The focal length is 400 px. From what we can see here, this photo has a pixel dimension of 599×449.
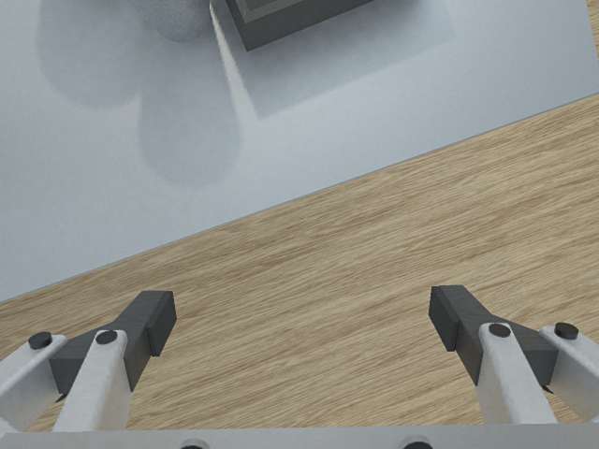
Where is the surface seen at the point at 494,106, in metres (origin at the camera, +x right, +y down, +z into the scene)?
(0.168, -0.102, 0.345)

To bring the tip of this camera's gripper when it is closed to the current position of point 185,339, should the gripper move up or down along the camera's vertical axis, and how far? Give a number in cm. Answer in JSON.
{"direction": "down", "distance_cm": 25.4}

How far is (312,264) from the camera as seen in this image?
98.0 cm

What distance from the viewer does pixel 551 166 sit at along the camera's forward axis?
1017 millimetres

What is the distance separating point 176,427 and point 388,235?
711 mm

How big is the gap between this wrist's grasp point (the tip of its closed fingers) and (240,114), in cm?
24.0

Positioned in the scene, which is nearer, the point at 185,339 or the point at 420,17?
the point at 420,17

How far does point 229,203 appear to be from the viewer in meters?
0.331

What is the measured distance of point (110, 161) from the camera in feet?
1.039

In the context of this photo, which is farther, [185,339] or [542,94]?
[185,339]

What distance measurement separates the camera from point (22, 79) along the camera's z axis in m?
0.302

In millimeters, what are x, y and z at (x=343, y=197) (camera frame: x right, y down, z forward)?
(107, -64, 968)

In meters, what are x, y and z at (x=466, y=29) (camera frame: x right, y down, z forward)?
(0.140, -0.163, 0.335)

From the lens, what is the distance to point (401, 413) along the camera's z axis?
1056 millimetres

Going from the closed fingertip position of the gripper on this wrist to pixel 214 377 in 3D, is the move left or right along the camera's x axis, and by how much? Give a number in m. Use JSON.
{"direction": "left", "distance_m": 0.210}

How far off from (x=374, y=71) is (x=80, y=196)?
0.258 m

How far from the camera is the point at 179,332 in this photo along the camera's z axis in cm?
96.4

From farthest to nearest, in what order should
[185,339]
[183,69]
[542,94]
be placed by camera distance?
[185,339], [542,94], [183,69]

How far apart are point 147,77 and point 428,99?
22.9cm

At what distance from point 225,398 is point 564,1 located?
99.5 cm

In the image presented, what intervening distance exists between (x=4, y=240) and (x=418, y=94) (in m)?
0.355

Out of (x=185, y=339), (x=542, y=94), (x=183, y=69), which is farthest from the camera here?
(x=185, y=339)

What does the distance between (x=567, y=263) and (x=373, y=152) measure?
977 mm

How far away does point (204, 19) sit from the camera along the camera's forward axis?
11.42 inches

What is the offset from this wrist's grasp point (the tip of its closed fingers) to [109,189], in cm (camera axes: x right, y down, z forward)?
(-15.2, -5.1, 20.3)

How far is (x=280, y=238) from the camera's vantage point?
963mm

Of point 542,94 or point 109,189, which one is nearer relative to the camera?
point 109,189
